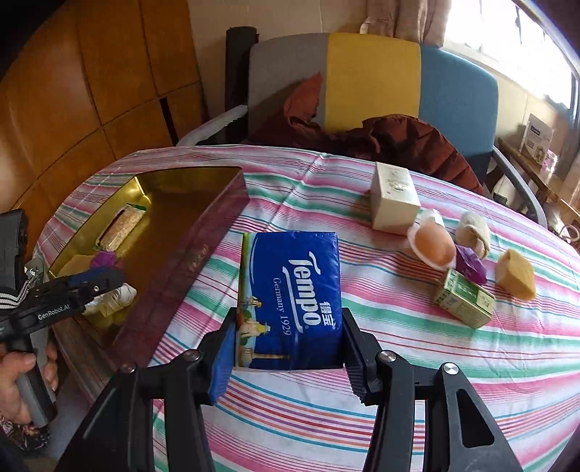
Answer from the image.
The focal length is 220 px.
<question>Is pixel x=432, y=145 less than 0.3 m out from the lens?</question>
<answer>no</answer>
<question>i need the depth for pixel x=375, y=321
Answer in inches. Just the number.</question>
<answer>7.5</answer>
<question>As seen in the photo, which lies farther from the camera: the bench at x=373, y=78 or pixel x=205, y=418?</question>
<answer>bench at x=373, y=78</answer>
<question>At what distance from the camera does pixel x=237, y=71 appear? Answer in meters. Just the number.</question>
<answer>0.818</answer>
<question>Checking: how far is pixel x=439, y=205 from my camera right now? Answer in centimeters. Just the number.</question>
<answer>30.1</answer>
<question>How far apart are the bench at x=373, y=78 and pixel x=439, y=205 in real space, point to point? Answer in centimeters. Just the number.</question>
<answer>67.6</answer>
